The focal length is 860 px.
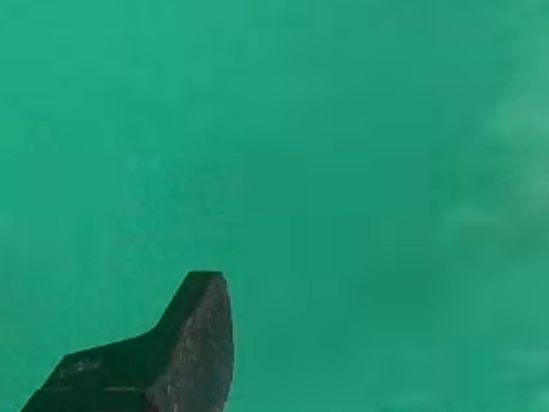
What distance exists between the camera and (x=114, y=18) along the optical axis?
0.708 ft

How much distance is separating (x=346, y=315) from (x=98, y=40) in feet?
0.288

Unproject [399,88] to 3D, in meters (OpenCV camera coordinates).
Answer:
(0.031, -0.028, 0.207)

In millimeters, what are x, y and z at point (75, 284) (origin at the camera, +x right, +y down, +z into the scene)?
(-46, 19, 217)

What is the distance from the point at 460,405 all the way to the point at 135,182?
0.313ft

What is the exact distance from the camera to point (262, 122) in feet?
0.693

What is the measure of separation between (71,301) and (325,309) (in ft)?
0.198

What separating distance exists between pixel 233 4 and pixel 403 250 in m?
0.071

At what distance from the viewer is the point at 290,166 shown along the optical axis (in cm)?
21.0

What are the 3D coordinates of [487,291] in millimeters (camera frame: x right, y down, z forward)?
(52, 21, 204)

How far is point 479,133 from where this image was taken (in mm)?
204

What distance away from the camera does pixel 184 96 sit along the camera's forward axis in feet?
0.701

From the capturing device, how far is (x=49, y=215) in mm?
218

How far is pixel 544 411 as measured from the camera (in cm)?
20.2

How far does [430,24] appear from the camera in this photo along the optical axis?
0.206 m

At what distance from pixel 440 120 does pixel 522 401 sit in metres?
0.073

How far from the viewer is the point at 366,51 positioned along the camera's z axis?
0.682 feet
